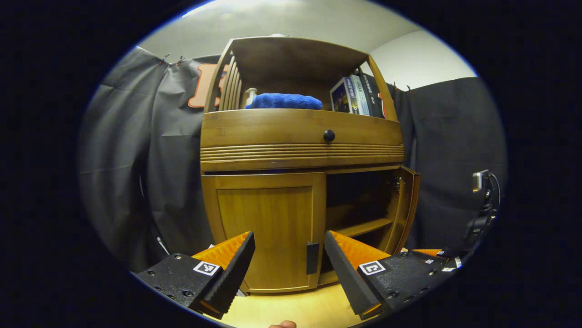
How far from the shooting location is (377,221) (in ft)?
1.245

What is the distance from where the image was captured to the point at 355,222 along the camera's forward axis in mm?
404

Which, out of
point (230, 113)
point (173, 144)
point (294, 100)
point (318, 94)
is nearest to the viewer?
point (230, 113)

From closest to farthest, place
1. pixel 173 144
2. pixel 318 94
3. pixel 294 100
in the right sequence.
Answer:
1. pixel 294 100
2. pixel 173 144
3. pixel 318 94

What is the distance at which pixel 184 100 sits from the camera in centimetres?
50.8

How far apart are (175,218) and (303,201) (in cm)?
59.1

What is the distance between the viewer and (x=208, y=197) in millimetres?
264

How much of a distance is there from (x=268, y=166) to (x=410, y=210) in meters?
0.404

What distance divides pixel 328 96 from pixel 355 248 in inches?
30.28

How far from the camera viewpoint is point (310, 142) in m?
0.289

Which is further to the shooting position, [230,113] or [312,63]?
[312,63]

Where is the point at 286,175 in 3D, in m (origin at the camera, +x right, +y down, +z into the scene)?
(-0.009, 0.021, 0.284)

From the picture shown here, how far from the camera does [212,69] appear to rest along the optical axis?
0.544 metres

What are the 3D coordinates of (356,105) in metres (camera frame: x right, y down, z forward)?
(0.242, -0.254, 0.456)

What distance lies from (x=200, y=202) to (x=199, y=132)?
35.2cm

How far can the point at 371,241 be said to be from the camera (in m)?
0.460

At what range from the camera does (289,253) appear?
30.7 cm

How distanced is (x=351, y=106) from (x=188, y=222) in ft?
2.906

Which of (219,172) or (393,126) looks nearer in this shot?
(219,172)

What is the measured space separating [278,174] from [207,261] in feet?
0.732

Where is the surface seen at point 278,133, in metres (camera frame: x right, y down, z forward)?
(-0.026, -0.073, 0.280)

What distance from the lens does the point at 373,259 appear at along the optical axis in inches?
2.94

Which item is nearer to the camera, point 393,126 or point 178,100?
point 393,126
